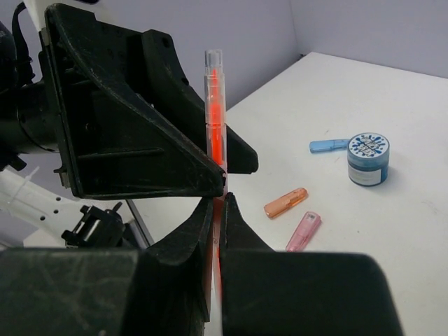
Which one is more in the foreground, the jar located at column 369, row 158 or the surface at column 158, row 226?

The jar located at column 369, row 158

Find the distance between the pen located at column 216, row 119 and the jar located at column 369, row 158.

~377 mm

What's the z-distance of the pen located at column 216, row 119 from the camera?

~128 mm

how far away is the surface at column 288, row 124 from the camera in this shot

~661 mm

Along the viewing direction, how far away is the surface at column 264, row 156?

~615 mm

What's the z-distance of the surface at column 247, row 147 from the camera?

~164 mm

